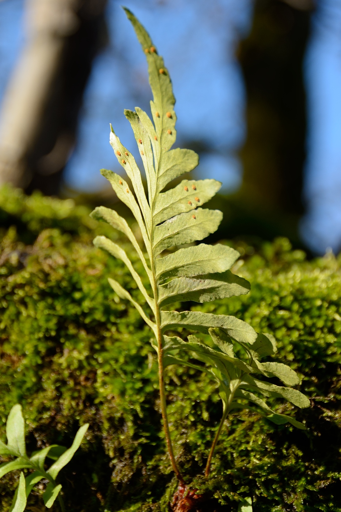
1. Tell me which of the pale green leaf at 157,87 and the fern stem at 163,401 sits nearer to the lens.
the pale green leaf
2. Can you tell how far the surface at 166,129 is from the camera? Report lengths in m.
0.137 m
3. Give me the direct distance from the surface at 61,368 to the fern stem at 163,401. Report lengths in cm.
7.4 cm
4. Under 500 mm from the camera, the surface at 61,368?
yes
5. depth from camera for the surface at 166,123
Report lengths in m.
0.136 m
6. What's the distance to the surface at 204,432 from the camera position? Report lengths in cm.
18.4 cm
